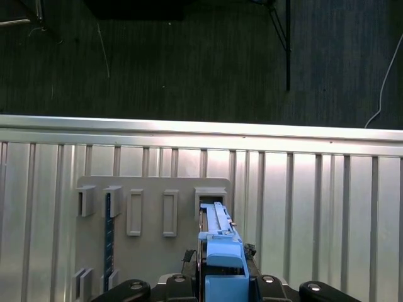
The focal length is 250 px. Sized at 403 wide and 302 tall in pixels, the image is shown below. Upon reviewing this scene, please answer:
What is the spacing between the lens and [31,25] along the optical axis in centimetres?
112.8

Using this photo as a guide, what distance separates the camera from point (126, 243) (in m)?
0.328

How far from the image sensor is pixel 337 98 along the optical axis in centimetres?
112.1

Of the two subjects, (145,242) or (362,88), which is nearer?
(145,242)

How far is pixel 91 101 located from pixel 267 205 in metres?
1.018

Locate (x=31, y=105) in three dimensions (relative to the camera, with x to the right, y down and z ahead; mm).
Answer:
(-771, -220, 1115)

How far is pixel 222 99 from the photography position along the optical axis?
3.651 feet

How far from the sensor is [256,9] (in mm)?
1128

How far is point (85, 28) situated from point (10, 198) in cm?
104.5

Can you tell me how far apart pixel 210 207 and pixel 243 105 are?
0.931 metres

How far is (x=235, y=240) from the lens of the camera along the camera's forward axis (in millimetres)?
142

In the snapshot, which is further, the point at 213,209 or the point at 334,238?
the point at 334,238

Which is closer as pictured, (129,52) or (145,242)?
(145,242)

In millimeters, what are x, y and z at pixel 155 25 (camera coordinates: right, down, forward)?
(-208, -583, 1123)

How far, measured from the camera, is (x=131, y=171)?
1.108ft

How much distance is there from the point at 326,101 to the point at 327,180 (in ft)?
2.995

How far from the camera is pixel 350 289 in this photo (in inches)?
13.34
